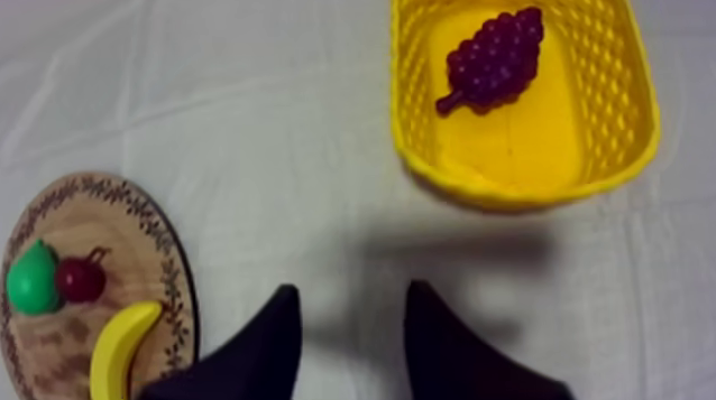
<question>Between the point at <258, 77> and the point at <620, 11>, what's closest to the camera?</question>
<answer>the point at <620, 11></answer>
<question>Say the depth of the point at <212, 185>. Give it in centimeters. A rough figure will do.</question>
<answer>approx. 38 centimetres</answer>
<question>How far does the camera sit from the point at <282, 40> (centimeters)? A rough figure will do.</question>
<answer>approx. 40 centimetres</answer>
